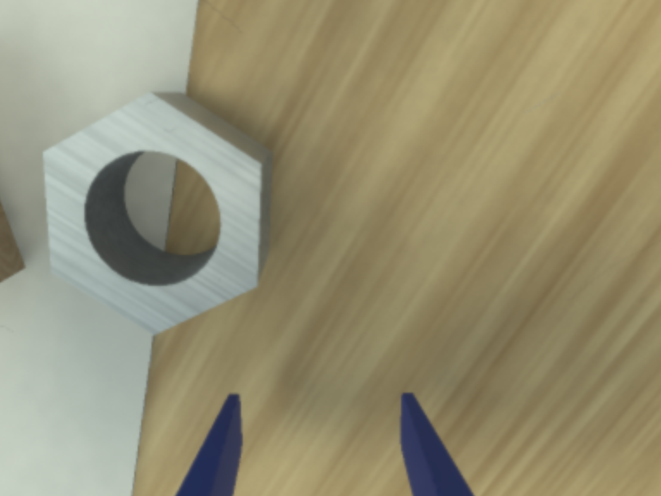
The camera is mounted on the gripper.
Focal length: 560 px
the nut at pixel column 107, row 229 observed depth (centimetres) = 10.6
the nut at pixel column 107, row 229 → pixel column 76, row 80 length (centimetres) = 3.2
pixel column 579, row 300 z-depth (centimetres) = 12.5
